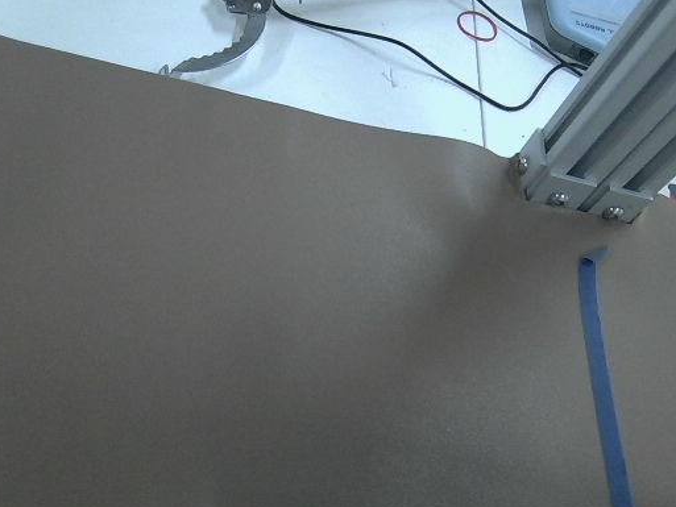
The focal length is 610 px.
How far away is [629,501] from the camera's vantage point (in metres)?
0.251

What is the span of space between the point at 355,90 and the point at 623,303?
283 millimetres

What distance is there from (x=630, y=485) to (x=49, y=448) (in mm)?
228

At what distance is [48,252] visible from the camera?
9.67 inches

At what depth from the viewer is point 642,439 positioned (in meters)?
0.269

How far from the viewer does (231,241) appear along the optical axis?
0.270 m

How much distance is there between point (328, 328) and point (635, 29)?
0.591 ft

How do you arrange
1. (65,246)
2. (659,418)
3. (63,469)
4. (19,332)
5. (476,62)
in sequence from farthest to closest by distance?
(476,62), (659,418), (65,246), (19,332), (63,469)

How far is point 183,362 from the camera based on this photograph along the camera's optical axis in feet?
0.772

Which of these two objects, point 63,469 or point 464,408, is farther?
point 464,408

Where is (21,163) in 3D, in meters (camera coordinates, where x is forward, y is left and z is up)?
(0.264, 0.136, 0.039)

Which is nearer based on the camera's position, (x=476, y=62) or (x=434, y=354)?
(x=434, y=354)

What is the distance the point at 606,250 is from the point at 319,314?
0.165 metres

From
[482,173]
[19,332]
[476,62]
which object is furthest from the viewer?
[476,62]

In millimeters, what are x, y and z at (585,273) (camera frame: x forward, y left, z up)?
(313, -127, -10)

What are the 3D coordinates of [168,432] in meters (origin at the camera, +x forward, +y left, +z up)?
(0.220, 0.061, -0.064)

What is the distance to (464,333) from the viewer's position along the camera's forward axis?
0.275 meters

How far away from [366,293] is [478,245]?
2.70 inches

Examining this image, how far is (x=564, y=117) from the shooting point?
11.96 inches

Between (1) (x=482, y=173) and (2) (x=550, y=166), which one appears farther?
(1) (x=482, y=173)

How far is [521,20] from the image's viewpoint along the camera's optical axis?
2.034 ft

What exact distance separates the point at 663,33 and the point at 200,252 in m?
0.208

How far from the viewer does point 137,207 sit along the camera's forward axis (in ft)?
0.875
